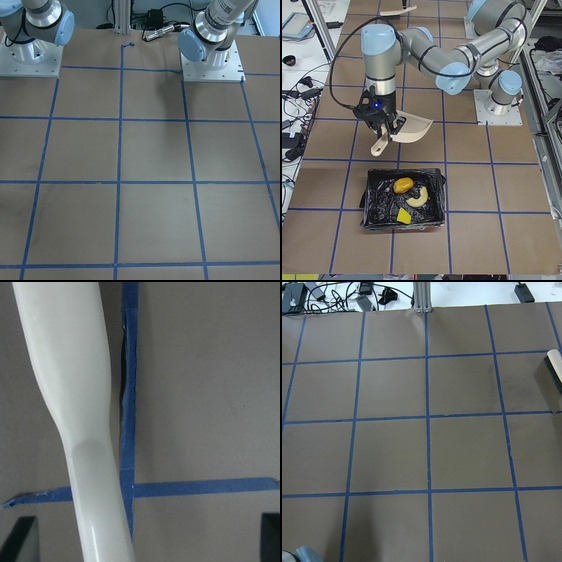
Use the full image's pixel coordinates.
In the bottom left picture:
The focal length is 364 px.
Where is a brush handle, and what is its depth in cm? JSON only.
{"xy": [64, 359], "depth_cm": 16.9}
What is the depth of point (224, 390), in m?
0.241
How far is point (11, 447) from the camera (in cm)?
22.5
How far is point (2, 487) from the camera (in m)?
0.227
